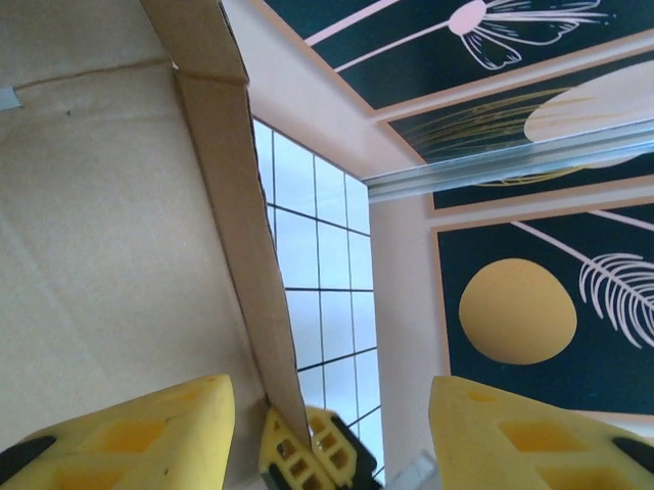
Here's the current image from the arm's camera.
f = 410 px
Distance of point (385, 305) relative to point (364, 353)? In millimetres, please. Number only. 137
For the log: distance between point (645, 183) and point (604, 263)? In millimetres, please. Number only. 134
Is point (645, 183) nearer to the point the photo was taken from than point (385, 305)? yes
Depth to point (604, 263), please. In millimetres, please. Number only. 626
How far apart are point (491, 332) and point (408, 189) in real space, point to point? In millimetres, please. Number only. 297
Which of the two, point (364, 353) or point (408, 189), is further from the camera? point (408, 189)
